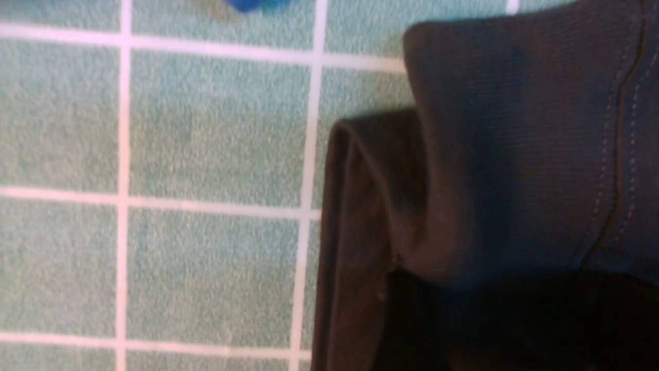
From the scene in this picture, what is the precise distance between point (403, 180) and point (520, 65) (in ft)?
0.132

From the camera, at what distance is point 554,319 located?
121 mm

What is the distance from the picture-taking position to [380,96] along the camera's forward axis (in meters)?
0.119

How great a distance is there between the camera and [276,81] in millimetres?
117

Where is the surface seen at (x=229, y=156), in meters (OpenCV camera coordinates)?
(-0.026, -0.009, 0.120)

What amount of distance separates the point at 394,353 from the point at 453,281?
1.54 inches

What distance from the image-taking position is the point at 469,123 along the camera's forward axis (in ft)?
0.378

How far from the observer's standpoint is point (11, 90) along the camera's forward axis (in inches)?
4.58

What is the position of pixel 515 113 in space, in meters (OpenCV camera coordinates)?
(0.046, -0.019, 0.116)

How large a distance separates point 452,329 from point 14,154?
0.121 meters

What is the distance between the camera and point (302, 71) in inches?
4.61

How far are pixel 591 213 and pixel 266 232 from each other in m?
0.083

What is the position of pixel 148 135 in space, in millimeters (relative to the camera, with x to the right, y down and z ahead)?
(-47, -14, 119)

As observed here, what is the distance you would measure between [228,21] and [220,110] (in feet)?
0.071

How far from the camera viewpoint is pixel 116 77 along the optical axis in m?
0.117

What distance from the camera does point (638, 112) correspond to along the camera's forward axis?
11.5 centimetres

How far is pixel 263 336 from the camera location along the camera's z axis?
0.422ft

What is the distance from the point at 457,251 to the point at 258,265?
52 millimetres
